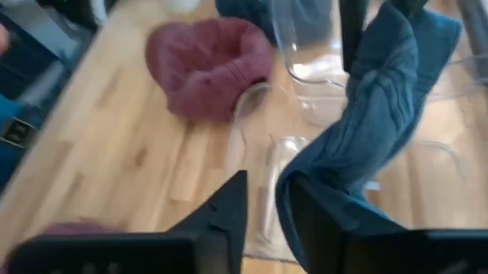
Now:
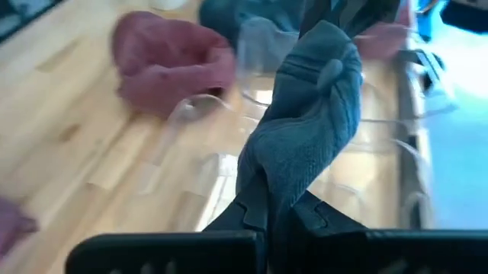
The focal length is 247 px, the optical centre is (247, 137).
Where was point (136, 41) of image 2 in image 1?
[170, 55]
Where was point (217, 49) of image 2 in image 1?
[248, 36]
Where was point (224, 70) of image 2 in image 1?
[262, 56]
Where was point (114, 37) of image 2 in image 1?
[148, 58]
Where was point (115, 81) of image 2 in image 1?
[164, 100]
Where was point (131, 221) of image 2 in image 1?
hidden
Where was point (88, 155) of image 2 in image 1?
[162, 174]
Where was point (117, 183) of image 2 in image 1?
[195, 193]
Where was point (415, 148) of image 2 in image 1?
out of view
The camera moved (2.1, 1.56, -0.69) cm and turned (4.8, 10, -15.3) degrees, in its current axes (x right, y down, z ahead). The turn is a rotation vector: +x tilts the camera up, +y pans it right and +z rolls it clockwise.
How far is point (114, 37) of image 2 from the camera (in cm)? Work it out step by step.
Same point in image 1: (148, 58)
Lens distortion: small
Without the rotation = (148, 58) rotated by (-4.8, -10, 15.3) degrees = (122, 44)
Parallax in x = 122 − 114 = 8 px, too small to triangulate
Depth by eye ≈ 45.4 cm
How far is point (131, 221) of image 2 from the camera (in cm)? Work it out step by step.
Same point in image 1: hidden, so can't triangulate
Depth by eye ≈ 30.1 cm
